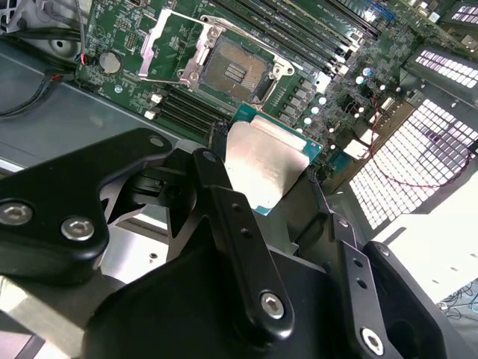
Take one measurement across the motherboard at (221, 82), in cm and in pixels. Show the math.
Physical size ≈ 33.0 cm
Edge pixels: (78, 82), (399, 82)
Size in pixels = 399 - 78 = 321 px
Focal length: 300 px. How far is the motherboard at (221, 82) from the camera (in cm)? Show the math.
Distance = focal length × physical size / size in pixels = 300 × 33.0 / 321 = 30.8 cm
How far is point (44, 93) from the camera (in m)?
0.255
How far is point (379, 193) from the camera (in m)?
0.280
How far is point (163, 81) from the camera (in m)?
0.300
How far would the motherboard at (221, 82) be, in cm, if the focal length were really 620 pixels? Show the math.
Distance = focal length × physical size / size in pixels = 620 × 33.0 / 321 = 63.7 cm
